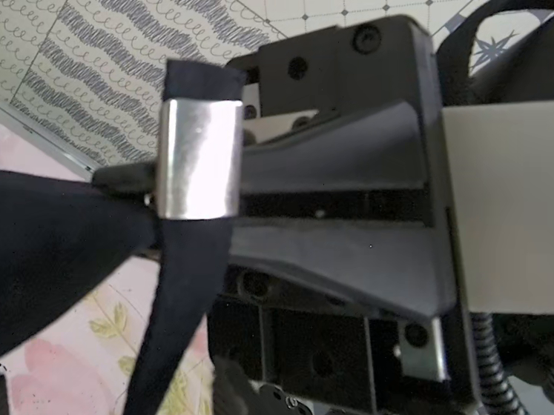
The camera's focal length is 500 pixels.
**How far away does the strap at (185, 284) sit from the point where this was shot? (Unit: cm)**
It's roughly 9.3 cm from the lens.

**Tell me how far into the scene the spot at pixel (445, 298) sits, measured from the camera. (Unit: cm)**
Its depth is about 14.1 cm.

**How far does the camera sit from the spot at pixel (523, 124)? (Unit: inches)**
The depth is 5.6 in.

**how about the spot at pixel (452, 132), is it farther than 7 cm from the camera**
yes

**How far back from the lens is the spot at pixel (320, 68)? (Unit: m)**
Estimated at 0.159 m.

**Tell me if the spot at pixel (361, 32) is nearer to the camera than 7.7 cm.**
no

